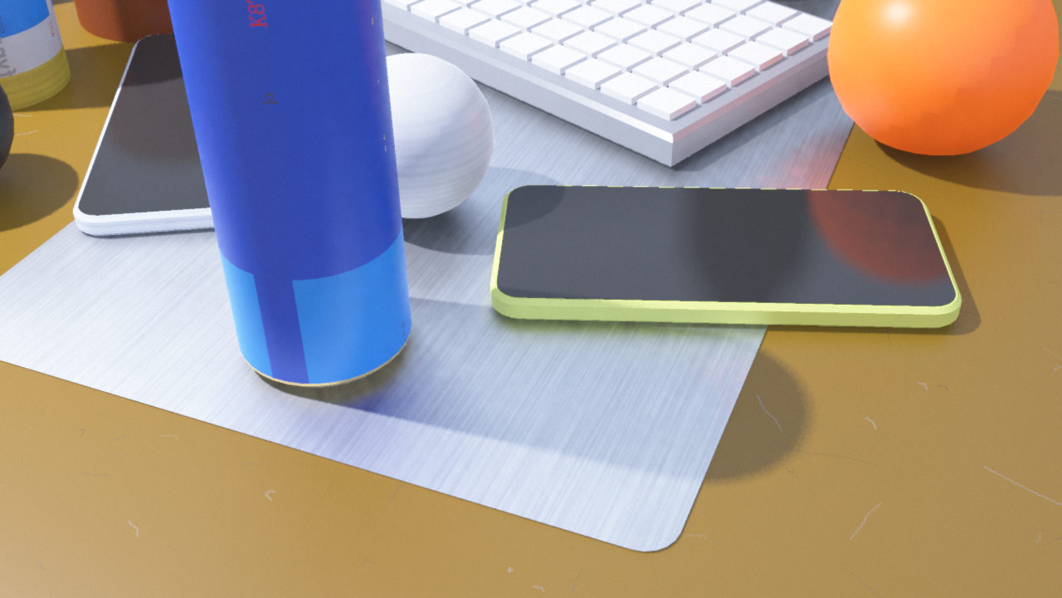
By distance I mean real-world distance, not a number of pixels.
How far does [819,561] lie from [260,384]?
0.168 metres

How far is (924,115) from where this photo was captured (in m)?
0.423

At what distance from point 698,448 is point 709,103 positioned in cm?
17.9

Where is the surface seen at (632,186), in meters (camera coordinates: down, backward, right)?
(-0.040, -0.430, 0.036)

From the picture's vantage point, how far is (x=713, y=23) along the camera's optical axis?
51.9 centimetres

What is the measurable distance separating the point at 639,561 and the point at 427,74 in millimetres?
181

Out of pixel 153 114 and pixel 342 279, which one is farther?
pixel 153 114

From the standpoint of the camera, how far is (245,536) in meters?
0.312

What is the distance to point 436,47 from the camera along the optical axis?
52.4 centimetres

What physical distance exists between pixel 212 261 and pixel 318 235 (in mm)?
104

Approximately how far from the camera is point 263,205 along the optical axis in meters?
0.315

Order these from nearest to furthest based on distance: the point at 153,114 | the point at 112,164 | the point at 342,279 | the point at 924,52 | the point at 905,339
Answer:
the point at 342,279 → the point at 905,339 → the point at 924,52 → the point at 112,164 → the point at 153,114

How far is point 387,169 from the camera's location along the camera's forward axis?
12.97 inches

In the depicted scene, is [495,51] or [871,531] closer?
[871,531]

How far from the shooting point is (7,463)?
1.098ft

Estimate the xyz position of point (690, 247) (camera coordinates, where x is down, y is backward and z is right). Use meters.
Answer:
(-0.017, -0.399, 0.053)

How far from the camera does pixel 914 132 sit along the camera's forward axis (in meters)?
0.431
